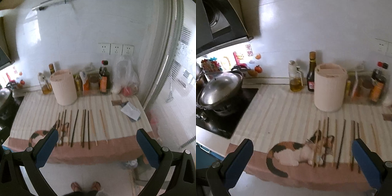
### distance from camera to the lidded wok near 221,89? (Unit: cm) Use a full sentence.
In this image, the depth of the lidded wok near 221,89 is roughly 60 cm.

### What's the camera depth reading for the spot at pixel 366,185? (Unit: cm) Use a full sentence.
In camera coordinates, the spot at pixel 366,185 has a depth of 32 cm.

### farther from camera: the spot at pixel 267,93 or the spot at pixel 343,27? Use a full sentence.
Of the spot at pixel 267,93 and the spot at pixel 343,27, the more distant from the viewpoint is the spot at pixel 267,93.

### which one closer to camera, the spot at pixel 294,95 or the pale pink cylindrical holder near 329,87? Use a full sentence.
Looking at the spot at pixel 294,95 and the pale pink cylindrical holder near 329,87, the camera sits closer to the pale pink cylindrical holder near 329,87.

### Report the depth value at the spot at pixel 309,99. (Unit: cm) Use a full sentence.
The scene depth at the spot at pixel 309,99 is 67 cm.

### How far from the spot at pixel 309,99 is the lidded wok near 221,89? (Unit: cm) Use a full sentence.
The lidded wok near 221,89 and the spot at pixel 309,99 sit about 52 cm from each other.

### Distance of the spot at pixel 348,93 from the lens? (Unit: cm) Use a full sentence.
Along the camera's viewing axis, the spot at pixel 348,93 is 59 cm out.

